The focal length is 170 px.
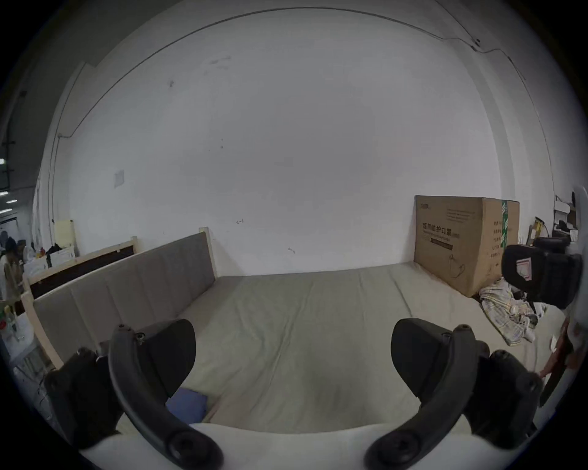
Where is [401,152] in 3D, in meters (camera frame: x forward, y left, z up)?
(0.971, -0.740, 0.578)

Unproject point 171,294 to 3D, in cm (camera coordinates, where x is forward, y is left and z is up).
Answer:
(69.7, 61.0, -29.1)

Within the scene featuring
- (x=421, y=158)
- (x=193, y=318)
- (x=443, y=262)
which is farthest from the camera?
(x=421, y=158)

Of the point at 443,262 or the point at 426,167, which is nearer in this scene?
the point at 443,262

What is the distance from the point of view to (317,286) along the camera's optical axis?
95.3 centimetres

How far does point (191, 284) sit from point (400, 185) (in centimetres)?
147.6

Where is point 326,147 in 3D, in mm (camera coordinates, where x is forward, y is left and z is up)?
(1012, -204, 570)

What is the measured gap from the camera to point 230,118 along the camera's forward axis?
3.295ft

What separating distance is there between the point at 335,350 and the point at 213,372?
40.2cm

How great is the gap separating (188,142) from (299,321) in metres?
1.41

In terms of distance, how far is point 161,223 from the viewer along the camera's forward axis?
46.91 inches

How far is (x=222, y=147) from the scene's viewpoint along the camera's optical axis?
1.05 meters

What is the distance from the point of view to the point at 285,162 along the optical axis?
1052mm

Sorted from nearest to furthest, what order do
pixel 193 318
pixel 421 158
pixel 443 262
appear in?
pixel 193 318
pixel 443 262
pixel 421 158

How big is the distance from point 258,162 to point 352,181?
62.5 cm

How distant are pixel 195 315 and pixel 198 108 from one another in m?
1.44

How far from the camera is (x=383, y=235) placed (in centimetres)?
110.5

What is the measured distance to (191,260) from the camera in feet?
2.98

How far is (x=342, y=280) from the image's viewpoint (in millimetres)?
994

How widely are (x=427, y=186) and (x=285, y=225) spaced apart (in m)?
1.08

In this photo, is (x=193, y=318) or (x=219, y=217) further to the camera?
(x=219, y=217)

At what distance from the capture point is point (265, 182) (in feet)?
3.57
